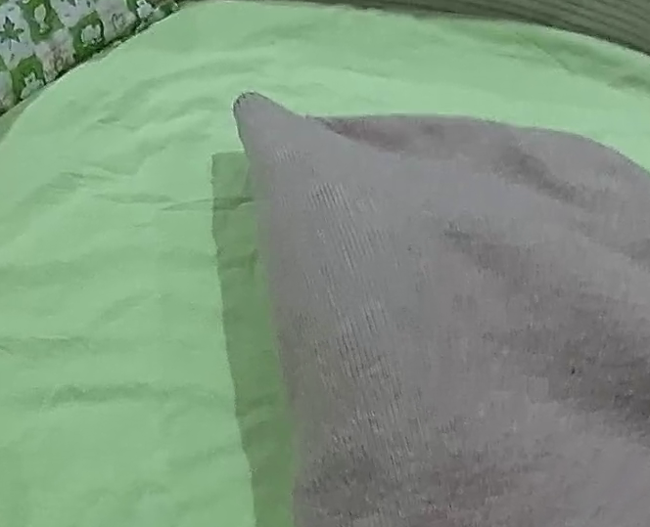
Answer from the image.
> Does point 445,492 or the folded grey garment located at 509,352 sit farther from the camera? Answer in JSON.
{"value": "folded grey garment located at 509,352"}
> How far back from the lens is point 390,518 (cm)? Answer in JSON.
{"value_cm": 16.8}
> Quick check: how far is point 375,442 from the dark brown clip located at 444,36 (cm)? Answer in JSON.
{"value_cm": null}
